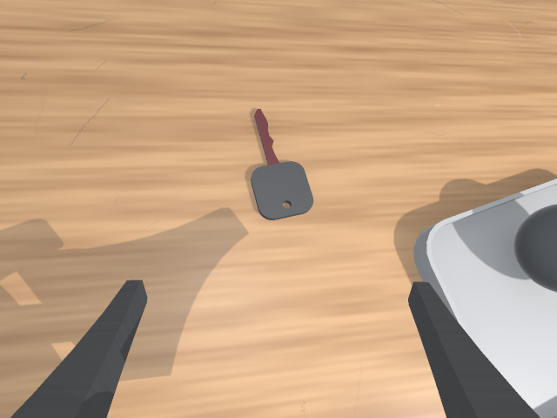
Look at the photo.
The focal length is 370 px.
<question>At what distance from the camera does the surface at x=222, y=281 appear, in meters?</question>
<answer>0.154 m</answer>
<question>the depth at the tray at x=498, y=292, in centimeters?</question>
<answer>17.0 cm</answer>
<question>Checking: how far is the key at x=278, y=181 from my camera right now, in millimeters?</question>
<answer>171 mm</answer>
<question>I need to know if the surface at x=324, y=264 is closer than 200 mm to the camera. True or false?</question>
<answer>True</answer>
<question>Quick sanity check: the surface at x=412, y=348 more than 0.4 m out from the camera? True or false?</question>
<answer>False</answer>
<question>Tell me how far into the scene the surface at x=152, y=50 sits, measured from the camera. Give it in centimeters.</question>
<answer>18.7 cm</answer>
